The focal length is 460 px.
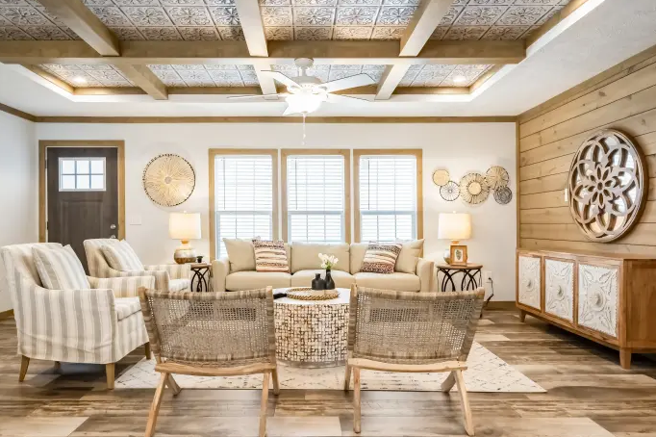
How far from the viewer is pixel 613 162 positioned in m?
4.41

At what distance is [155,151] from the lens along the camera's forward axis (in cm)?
636

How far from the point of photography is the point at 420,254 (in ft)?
20.5

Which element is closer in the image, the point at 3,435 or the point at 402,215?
the point at 3,435

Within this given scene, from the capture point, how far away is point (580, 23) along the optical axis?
3506mm

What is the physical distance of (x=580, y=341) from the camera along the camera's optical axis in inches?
181

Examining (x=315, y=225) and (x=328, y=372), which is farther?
(x=315, y=225)

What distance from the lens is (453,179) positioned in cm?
653

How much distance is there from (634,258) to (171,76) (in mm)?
4776

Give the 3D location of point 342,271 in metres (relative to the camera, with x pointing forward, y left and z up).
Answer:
(5.74, -0.18, -0.67)

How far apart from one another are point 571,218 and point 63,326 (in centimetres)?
503

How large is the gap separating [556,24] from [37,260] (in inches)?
171

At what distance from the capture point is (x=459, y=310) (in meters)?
2.45

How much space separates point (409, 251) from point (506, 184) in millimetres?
1839

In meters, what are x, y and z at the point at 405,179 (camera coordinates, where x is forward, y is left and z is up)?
(6.57, -1.10, 0.55)

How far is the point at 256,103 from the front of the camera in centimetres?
569

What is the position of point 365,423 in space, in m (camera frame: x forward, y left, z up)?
(2.60, -0.22, -1.17)

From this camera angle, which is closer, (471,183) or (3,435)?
(3,435)

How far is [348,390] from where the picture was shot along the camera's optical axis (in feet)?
10.2

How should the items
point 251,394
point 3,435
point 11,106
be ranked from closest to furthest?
1. point 3,435
2. point 251,394
3. point 11,106

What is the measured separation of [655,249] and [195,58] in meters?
4.29

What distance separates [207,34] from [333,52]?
3.68 ft

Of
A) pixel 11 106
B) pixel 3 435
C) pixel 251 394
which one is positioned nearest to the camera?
pixel 3 435
